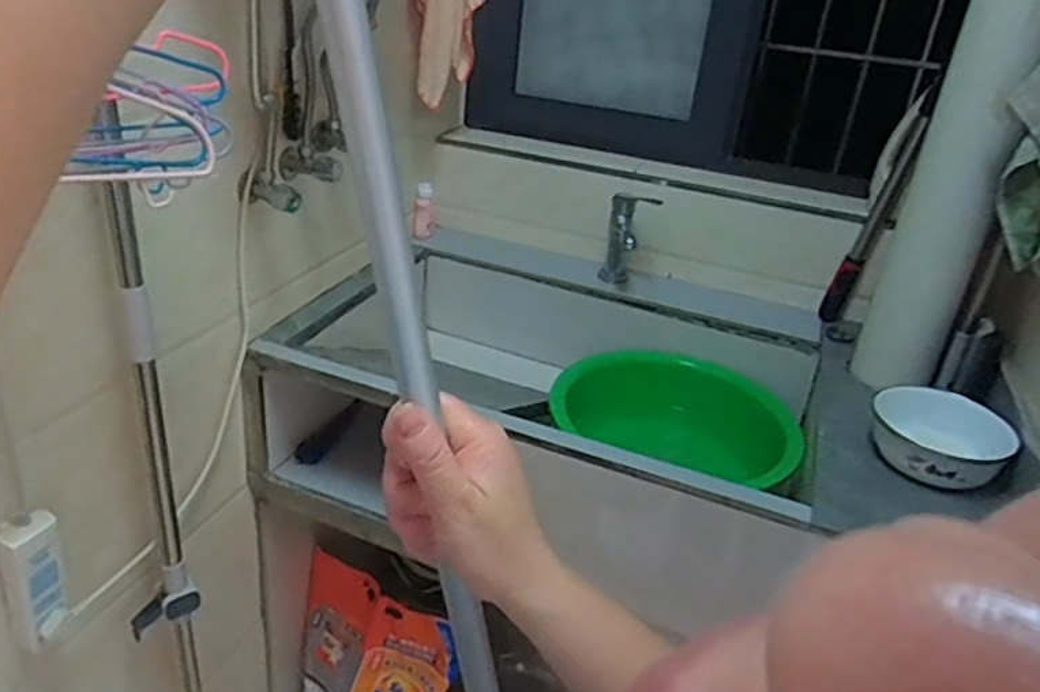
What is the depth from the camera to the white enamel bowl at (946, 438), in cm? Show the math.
Edge pixels: (871, 408), (1019, 452)
Actual size across the line of sight ≈ 19.8 cm
Apparent size = √((1019 - 871)² + (452 - 408)²) = 154 px
Focal length ≈ 770 px
Distance from the camera = focal length · actual size / apparent size = 770 · 19.8 / 154 = 99.0 cm
